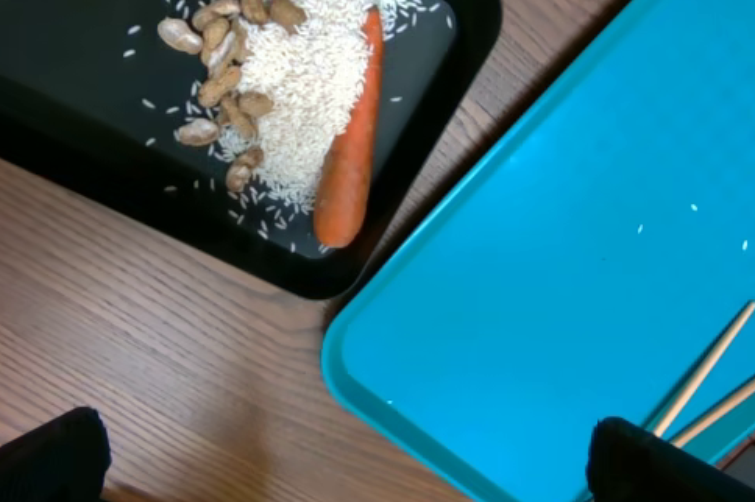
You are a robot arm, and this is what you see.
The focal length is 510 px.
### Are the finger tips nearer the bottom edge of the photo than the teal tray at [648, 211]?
yes

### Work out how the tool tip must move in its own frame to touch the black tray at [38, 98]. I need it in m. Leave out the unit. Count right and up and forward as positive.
-0.166, +0.030, +0.207

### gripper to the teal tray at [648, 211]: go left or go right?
right

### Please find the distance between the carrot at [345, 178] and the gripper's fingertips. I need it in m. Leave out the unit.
0.195

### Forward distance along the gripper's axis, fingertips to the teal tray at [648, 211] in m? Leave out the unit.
0.233

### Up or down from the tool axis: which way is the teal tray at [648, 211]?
down

